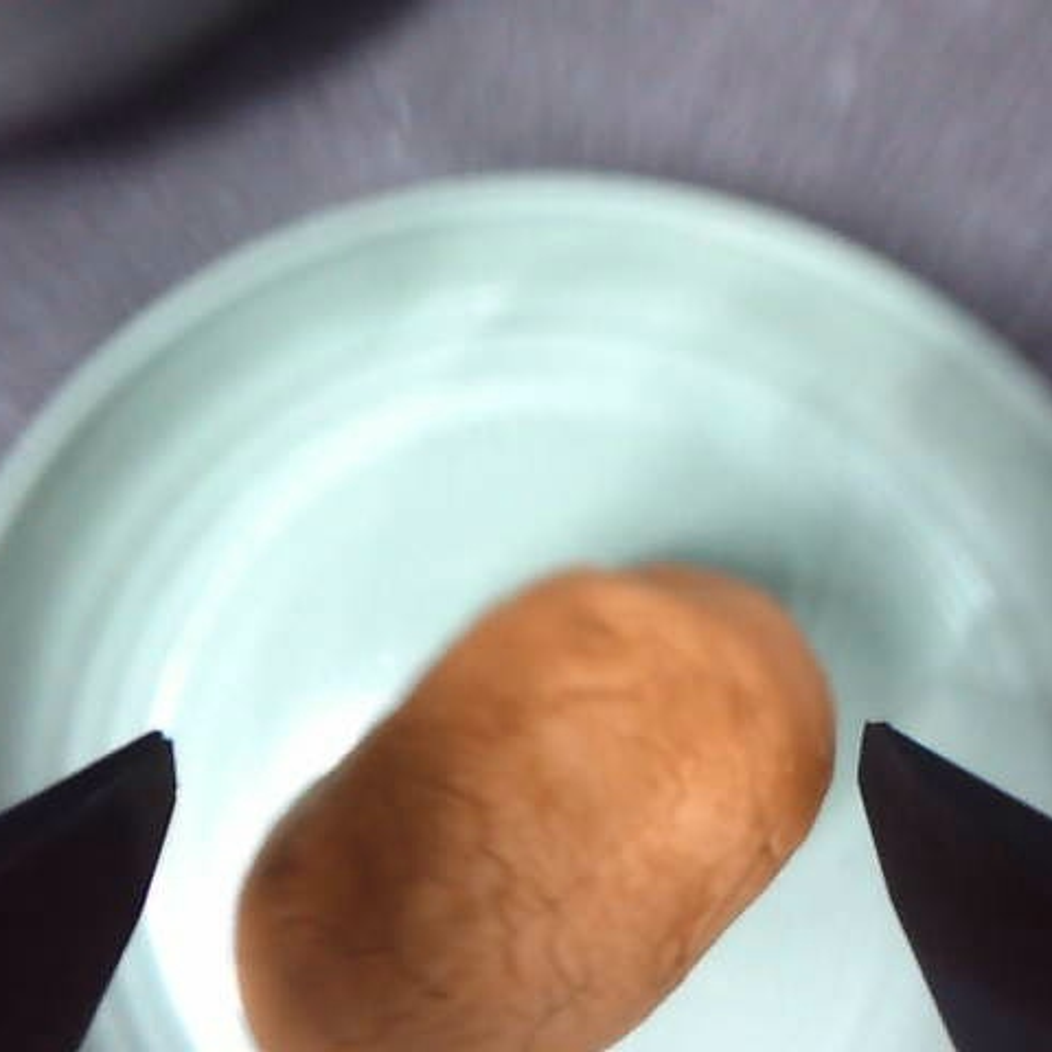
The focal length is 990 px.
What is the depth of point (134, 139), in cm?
19.5
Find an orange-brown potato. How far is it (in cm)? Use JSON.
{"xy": [546, 822], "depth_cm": 11.3}
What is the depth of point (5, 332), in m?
0.196
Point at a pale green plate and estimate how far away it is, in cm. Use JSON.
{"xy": [456, 353], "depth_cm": 16.8}
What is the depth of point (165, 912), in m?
0.106
